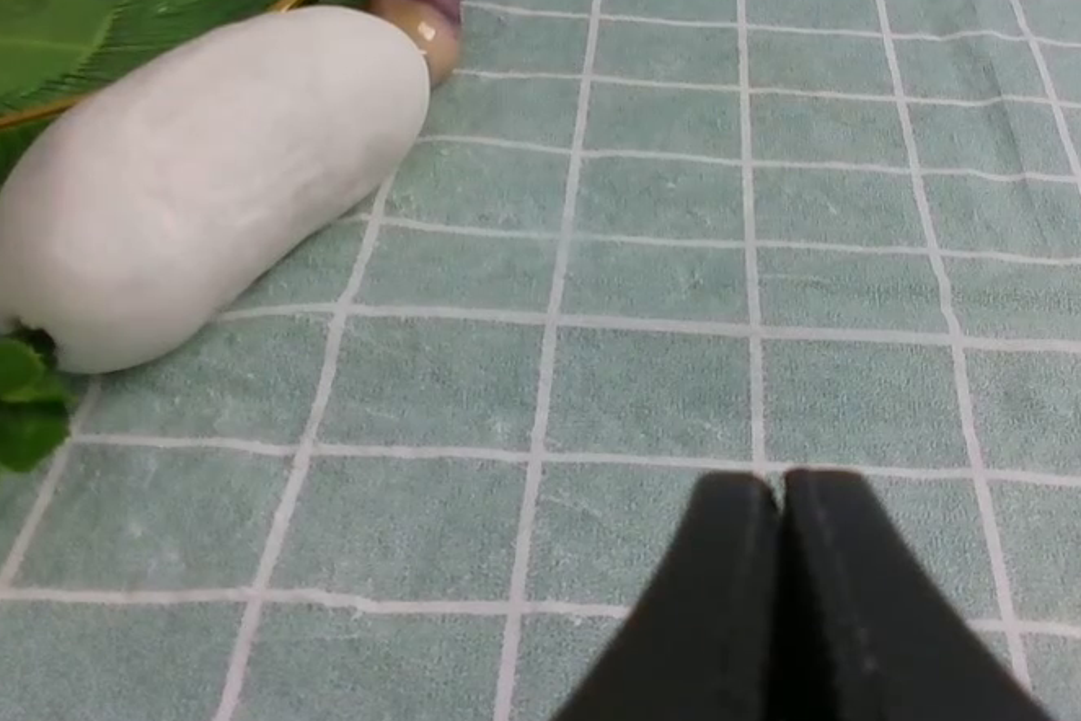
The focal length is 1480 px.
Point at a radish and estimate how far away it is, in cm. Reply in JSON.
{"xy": [201, 180], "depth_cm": 31.2}
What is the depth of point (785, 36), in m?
0.48
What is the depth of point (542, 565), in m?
0.29
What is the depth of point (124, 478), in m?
0.30
